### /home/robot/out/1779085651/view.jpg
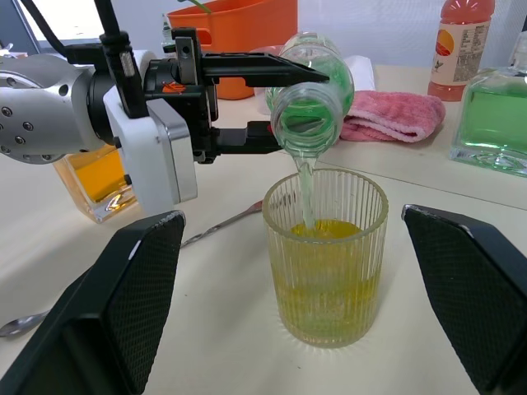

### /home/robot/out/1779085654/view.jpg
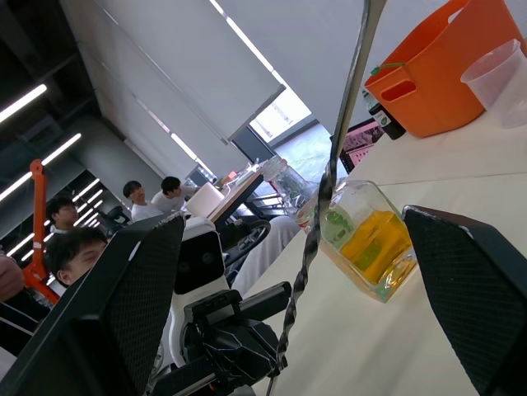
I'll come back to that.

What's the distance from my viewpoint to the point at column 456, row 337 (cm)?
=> 7.8 centimeters
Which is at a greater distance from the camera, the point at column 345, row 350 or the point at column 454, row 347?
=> the point at column 345, row 350
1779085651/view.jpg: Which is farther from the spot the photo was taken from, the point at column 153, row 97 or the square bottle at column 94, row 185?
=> the square bottle at column 94, row 185
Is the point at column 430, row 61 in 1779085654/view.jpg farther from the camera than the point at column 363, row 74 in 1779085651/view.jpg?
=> no
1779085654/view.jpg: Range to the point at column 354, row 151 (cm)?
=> 113.4 centimeters
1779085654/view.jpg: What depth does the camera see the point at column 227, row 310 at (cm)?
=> 22.9 centimeters
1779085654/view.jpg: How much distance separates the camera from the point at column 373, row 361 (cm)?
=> 31.5 centimeters
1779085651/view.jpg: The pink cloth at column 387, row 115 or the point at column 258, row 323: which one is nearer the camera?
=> the point at column 258, row 323
